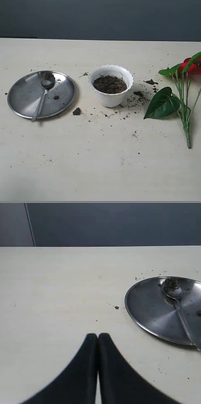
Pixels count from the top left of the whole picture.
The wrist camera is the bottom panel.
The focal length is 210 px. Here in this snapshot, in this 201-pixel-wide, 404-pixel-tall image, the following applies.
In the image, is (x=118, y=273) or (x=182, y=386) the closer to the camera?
(x=182, y=386)

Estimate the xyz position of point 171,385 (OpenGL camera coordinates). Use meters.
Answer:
(0.093, -0.107, -0.282)

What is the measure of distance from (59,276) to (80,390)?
472 millimetres

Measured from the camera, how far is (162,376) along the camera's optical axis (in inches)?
11.46

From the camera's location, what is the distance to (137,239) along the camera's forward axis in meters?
0.920

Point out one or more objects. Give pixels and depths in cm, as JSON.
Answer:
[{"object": "spoon", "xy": [179, 313], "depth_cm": 38.8}, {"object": "plate", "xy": [148, 308], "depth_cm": 40.3}]

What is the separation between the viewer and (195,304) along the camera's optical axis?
40.9 cm

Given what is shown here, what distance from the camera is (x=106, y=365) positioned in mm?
84

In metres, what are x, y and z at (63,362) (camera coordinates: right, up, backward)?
(-0.055, -0.088, -0.311)

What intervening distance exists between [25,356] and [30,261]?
0.355 m

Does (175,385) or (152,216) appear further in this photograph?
(152,216)

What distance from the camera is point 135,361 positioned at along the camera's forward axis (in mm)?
311

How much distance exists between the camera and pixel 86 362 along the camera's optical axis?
8.5 cm

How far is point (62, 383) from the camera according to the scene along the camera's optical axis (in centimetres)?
7.0

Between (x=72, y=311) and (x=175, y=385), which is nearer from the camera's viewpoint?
(x=175, y=385)

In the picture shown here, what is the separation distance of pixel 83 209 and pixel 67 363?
736 mm

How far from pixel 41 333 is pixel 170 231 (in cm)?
75.5

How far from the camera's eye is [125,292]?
0.454m
